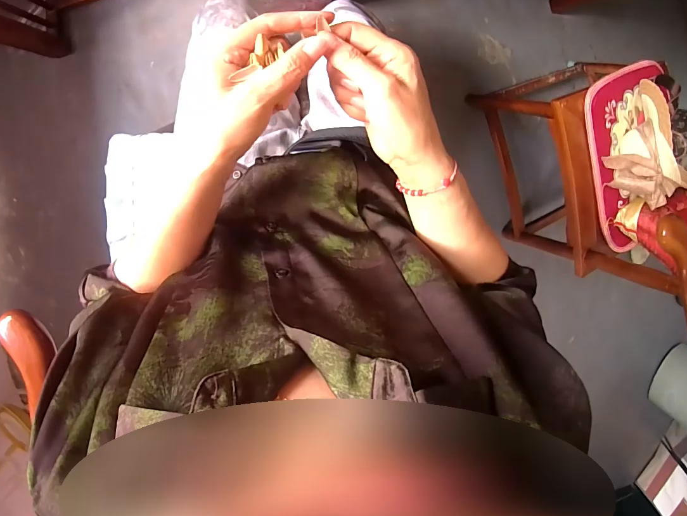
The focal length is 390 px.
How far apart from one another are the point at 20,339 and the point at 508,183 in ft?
3.592

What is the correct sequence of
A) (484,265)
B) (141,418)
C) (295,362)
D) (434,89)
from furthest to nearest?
(434,89) → (484,265) → (295,362) → (141,418)

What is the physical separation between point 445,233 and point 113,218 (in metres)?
0.532

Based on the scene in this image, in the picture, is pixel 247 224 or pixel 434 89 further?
pixel 434 89

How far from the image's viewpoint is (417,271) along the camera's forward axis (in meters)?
0.314

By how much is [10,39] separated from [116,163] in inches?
25.45

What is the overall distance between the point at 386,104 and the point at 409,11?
89.4 centimetres

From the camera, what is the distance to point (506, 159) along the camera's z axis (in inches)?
38.39

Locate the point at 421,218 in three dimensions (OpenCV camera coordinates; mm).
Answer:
(71, -34, 347)

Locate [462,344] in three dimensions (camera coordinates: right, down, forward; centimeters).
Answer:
(8.2, 5.9, 25.1)

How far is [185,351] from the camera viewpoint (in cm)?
24.4

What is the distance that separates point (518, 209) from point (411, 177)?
0.857 m

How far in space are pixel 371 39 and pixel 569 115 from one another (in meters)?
0.620

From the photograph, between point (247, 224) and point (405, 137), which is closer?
point (405, 137)

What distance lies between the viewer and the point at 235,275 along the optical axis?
1.016 ft

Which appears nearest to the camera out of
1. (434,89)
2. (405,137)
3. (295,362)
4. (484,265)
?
(295,362)

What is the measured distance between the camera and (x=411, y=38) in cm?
94.9

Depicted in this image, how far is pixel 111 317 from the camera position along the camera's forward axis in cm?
28.2

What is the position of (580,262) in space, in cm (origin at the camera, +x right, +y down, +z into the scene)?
(55.3, 2.6, 77.9)

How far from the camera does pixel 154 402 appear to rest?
8.34 inches

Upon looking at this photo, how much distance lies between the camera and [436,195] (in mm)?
306

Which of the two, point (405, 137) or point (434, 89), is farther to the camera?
point (434, 89)

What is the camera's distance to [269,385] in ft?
0.685
